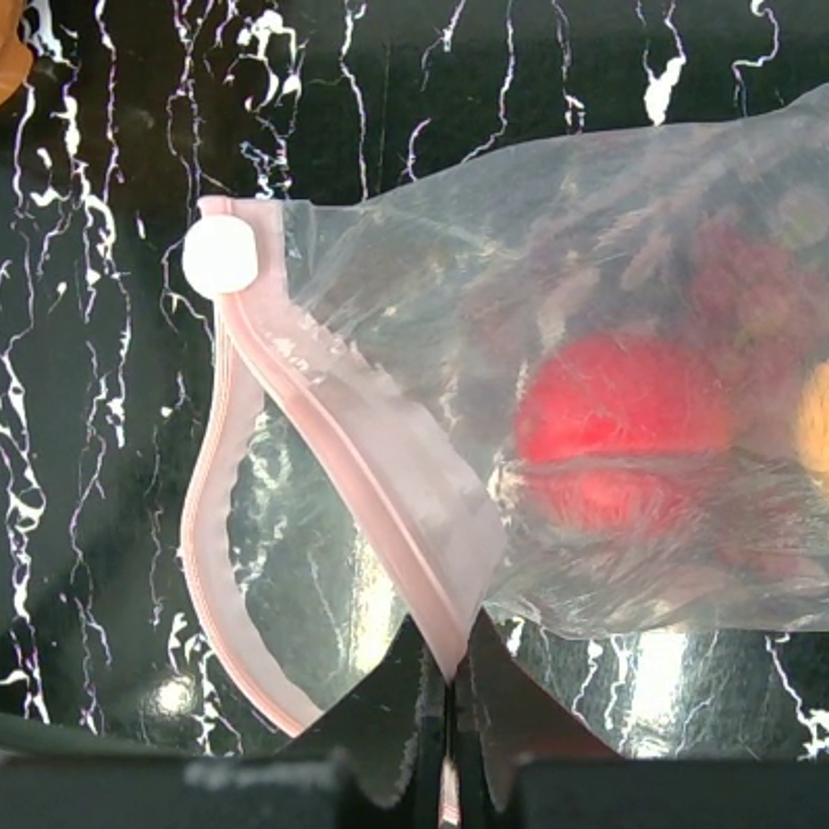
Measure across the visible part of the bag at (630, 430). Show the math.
Real size ≈ 22.6 cm
Edge pixels: (570, 137), (670, 623)
Size in pixels = √((670 - 570)² + (623 - 137)²) = 496 px
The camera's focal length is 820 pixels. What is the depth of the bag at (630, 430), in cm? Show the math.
Depth = focal length · real size / size in pixels = 820 · 22.6 / 496 = 37.4 cm
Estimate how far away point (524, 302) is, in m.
0.375
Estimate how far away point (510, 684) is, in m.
0.100
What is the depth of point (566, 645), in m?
0.400
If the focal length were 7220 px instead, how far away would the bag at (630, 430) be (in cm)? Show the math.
Depth = focal length · real size / size in pixels = 7220 · 22.6 / 496 = 329.0 cm
